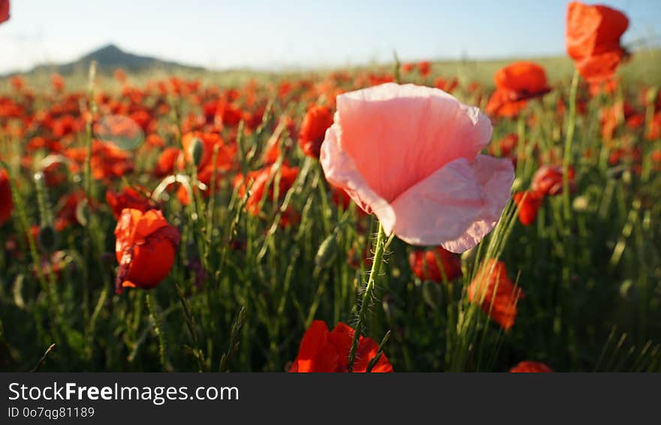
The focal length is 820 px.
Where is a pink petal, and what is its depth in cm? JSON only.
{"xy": [405, 134], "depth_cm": 31.6}
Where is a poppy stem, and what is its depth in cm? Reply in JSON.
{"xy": [568, 146], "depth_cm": 66.6}
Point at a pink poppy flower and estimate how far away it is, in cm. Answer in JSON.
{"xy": [418, 164], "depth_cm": 32.3}
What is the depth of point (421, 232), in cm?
29.7
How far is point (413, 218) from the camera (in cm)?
30.2
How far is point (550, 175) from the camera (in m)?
0.699
